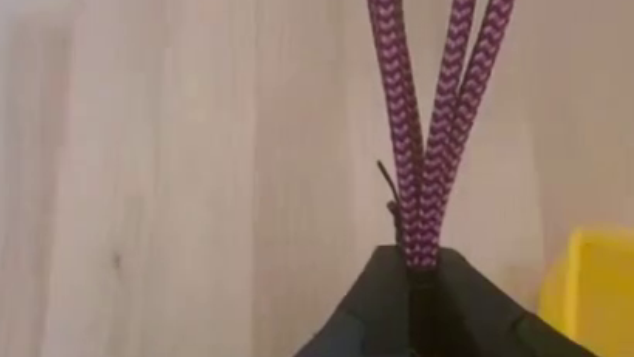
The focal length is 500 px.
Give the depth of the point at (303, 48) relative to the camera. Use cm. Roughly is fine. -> I'd say 26cm.
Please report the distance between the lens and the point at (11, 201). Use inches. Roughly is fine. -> 10in, roughly.
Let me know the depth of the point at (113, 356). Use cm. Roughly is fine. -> Looks like 23cm.
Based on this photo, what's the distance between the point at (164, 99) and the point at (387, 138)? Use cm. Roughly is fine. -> About 11cm apart.
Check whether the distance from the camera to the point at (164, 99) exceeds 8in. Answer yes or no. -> Yes
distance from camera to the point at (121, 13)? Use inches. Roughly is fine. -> Depth: 11in.
